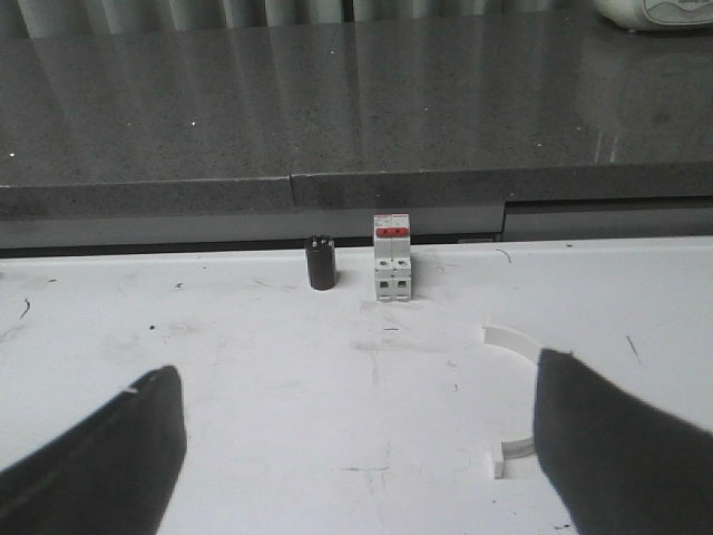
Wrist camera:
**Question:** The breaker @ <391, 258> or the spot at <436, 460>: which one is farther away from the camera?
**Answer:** breaker @ <391, 258>

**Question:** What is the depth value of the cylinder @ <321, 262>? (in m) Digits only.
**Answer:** 0.547

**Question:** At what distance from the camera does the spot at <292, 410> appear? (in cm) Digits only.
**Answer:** 44.6

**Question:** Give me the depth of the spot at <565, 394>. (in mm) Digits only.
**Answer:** 103

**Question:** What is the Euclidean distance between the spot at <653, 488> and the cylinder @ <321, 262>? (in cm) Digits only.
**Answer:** 47.6

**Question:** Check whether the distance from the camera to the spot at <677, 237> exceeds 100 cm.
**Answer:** No.

